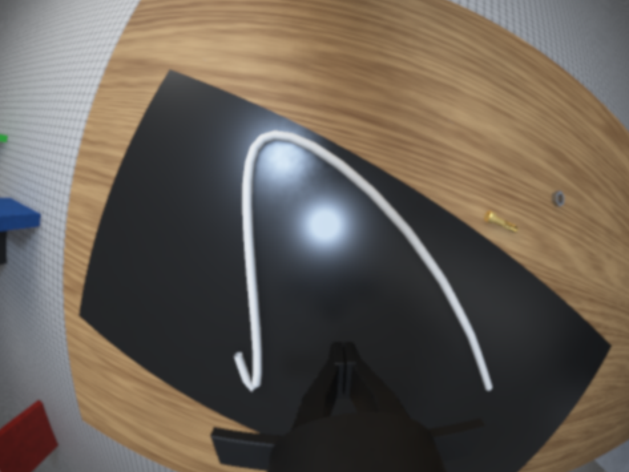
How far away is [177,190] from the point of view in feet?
0.623

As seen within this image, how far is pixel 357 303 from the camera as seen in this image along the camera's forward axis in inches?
7.76

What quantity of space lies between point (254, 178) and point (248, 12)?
5.79 inches

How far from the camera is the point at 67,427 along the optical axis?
3.362 ft

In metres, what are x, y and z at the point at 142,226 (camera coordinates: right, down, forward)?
(-0.137, -0.007, 0.193)

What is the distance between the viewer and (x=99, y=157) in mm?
188

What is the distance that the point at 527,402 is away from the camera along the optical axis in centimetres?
20.9

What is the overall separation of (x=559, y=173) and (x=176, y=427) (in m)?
0.453

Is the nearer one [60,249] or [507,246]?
[507,246]

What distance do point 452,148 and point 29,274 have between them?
5.874ft

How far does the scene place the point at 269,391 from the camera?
0.206 m

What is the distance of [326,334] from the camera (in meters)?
0.200

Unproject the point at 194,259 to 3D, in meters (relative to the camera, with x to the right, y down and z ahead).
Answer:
(-0.090, 0.018, 0.195)

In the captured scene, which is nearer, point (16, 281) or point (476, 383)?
point (476, 383)

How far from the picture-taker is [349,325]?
199mm

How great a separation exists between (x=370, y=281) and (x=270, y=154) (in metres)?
0.114
